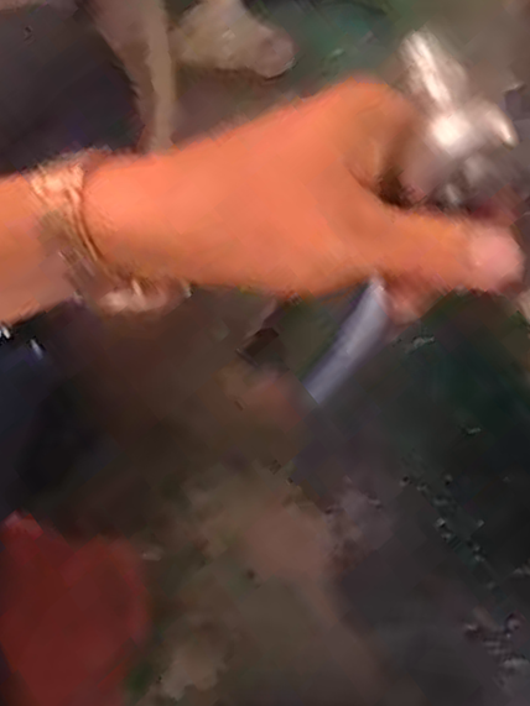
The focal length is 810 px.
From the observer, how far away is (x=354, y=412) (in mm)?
794

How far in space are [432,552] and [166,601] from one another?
0.784 feet

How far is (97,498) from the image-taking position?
761 millimetres

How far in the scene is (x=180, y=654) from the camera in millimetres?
782

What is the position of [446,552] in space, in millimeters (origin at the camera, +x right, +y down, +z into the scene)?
(159, 167, 785)

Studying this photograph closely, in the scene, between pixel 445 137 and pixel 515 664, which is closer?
pixel 445 137

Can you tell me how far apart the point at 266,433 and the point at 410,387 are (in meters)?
0.140

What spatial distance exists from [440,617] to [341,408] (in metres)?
0.190

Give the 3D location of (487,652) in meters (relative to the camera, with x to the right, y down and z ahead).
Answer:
(0.185, 0.240, 0.764)

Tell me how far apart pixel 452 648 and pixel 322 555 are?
12.9cm

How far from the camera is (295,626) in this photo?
2.615 ft

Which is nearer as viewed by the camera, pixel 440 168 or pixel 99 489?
pixel 440 168

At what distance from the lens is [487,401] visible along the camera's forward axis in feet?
2.561

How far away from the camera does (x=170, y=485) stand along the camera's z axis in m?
0.779

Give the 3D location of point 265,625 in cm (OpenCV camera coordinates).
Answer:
(0.0, 23.1, 79.8)

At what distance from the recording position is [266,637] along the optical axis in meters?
0.797

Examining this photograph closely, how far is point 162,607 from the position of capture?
2.568ft

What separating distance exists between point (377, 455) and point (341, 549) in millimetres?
88

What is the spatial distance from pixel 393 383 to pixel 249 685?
287 millimetres

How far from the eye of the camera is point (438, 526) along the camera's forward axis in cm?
78.7

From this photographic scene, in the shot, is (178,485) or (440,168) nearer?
(440,168)
